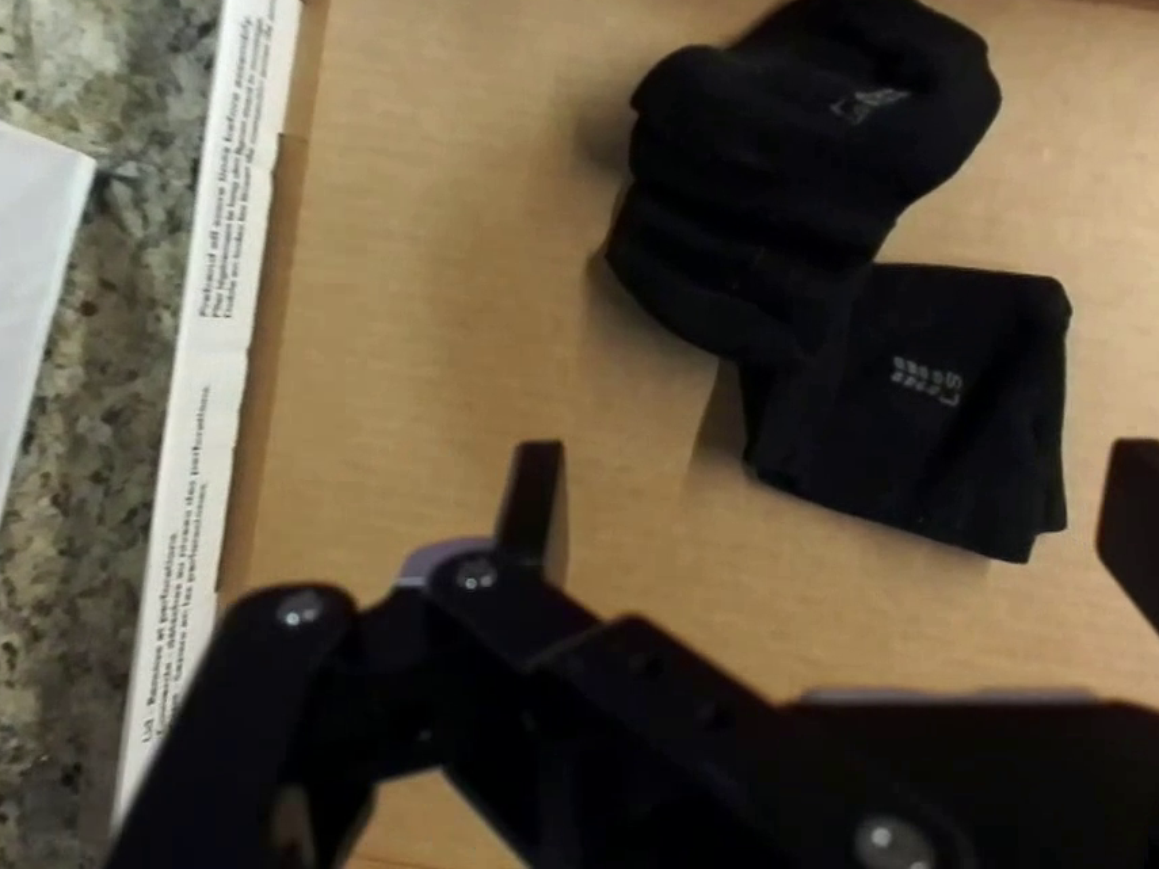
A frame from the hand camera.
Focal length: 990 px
[request] How wide is the black cloth at (904, 433), for grasping purposes? Report lengths in inches. Number only.
[reply] 3.9
[request] camera to the black cloth at (904, 433) distance pls
Report lengths in inches. Number only.
[reply] 12.3
